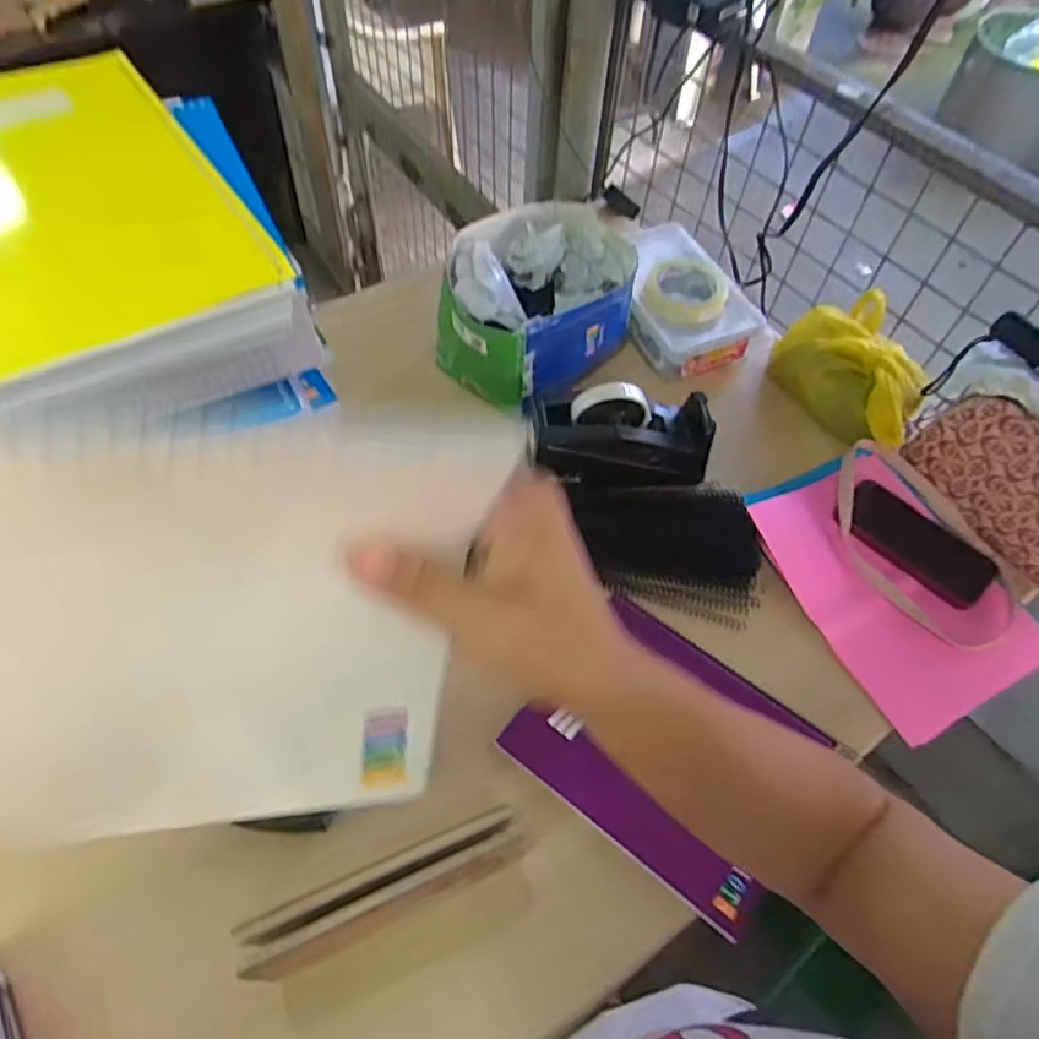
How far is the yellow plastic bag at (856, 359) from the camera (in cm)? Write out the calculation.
Edges: (790, 326), (905, 437)
Physical size ≈ 19.4 cm
Apparent size = sqrt((905 - 790)^2 + (437 - 326)^2) = 160 px
Focal length ≈ 690 px
Depth = focal length * physical size / apparent size = 690 * 19.4 / 160 = 83.7 cm
